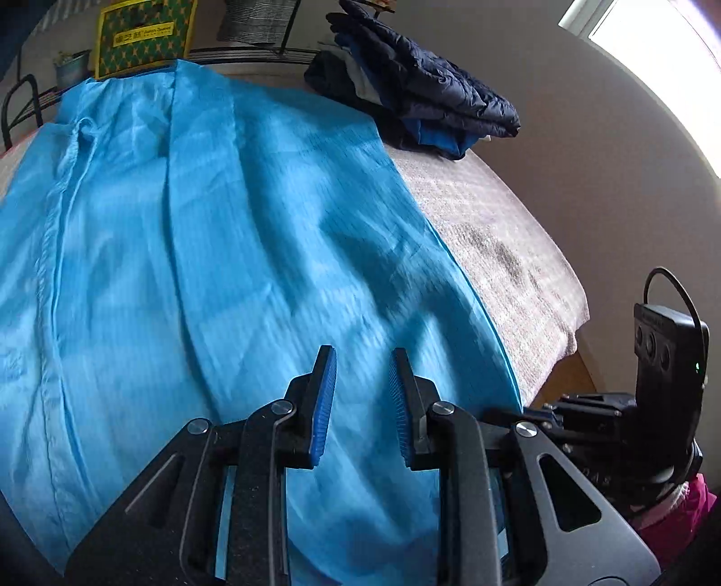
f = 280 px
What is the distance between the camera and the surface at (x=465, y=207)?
33.9 cm
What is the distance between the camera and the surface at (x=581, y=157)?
67.3 cm
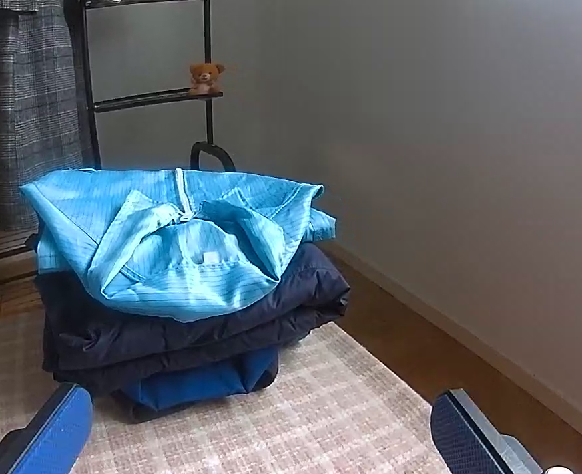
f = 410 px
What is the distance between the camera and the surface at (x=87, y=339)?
30.4 cm
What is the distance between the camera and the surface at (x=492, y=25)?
73.3 cm
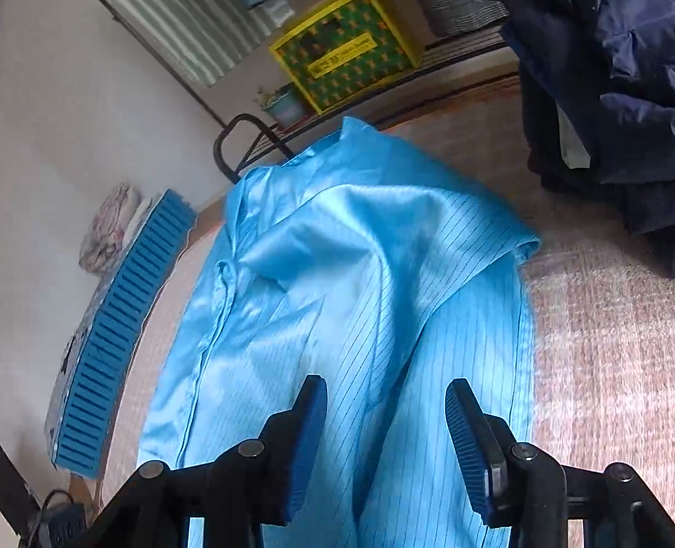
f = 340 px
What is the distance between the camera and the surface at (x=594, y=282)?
17.6 cm
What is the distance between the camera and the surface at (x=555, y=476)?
6.2 cm
